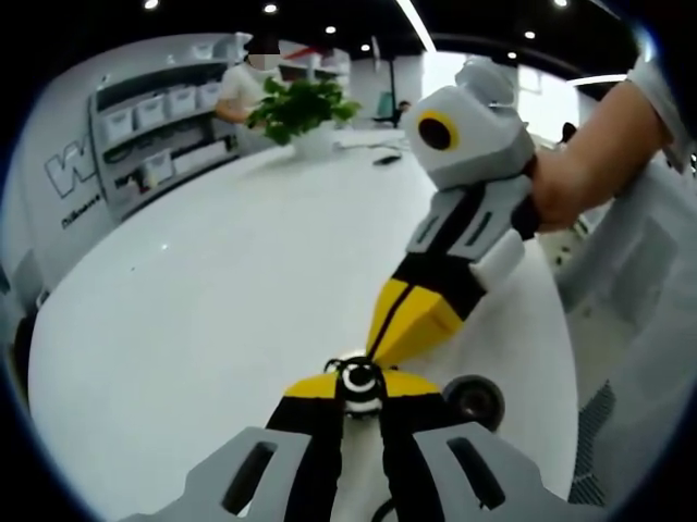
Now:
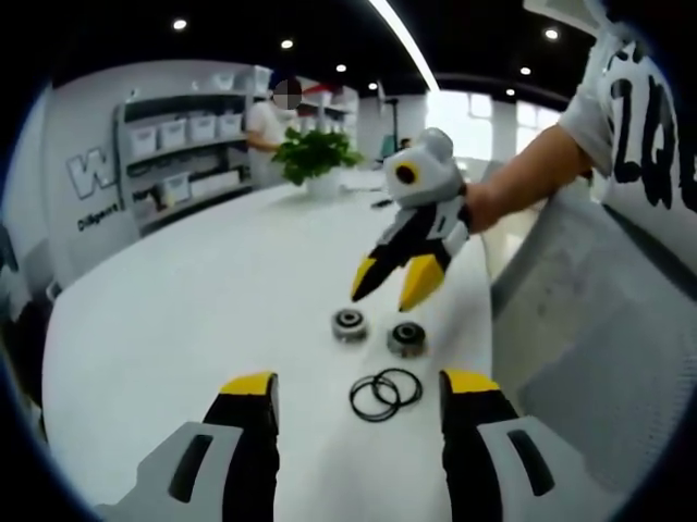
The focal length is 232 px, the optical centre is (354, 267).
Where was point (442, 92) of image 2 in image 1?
[439, 53]
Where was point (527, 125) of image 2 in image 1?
[529, 89]
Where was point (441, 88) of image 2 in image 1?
[438, 49]
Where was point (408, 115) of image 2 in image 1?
[403, 76]
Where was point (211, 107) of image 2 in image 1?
[192, 79]
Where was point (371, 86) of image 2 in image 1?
[364, 47]
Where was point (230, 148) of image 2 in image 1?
[214, 119]
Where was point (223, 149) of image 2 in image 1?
[207, 120]
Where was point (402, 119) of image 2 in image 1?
[398, 78]
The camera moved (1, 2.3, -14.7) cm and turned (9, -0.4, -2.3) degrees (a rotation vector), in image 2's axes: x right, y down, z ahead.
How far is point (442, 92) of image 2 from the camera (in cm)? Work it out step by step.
In image 1: (439, 53)
Lens distortion: too large to triangulate
Estimated depth ≈ 352.6 cm
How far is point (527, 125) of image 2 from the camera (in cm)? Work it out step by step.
In image 1: (529, 89)
Lens distortion: too large to triangulate
Estimated depth ≈ 306.6 cm
